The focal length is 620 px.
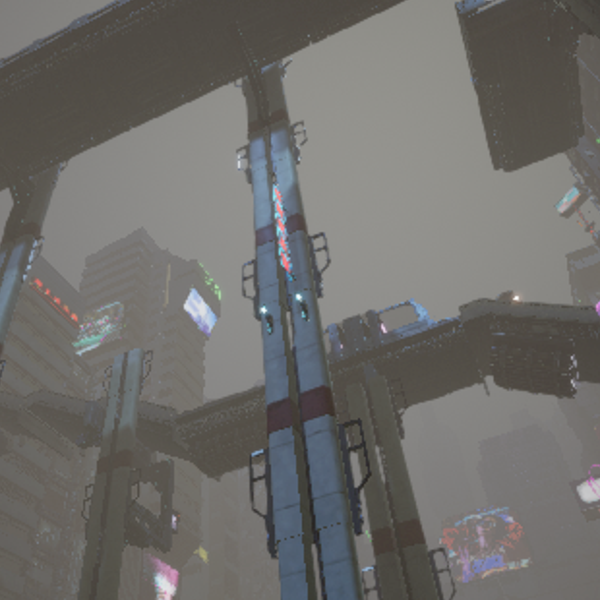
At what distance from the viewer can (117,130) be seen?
37.2 m

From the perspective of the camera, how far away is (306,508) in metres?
17.1

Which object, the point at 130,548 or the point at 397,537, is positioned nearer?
the point at 397,537

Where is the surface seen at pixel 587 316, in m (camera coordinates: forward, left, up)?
(31.06, -14.62, -0.90)

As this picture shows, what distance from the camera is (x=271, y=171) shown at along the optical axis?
97.8ft

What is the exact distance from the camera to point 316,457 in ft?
57.4

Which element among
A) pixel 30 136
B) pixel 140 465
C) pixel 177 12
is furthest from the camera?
pixel 140 465

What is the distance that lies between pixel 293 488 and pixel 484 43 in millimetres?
28157

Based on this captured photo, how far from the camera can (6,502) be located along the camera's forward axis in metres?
55.4

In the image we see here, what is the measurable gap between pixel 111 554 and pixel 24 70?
2601 centimetres

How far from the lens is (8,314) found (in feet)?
100

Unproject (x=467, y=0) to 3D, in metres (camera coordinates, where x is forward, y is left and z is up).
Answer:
(33.61, -9.02, 15.92)

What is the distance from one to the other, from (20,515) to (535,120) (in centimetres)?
5348

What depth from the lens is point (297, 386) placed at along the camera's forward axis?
66.2ft

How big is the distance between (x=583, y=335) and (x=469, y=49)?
17.0 m

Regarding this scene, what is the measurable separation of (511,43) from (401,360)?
1869cm

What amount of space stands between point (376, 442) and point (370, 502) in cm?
335

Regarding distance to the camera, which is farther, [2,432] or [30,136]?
[2,432]

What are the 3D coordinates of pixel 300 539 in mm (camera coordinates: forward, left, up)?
(16092, -48, -6334)

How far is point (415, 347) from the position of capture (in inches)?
1347

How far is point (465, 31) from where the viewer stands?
34183 millimetres

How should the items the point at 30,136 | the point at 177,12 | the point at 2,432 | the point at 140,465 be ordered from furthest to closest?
the point at 2,432 → the point at 140,465 → the point at 30,136 → the point at 177,12

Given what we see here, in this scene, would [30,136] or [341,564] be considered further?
[30,136]
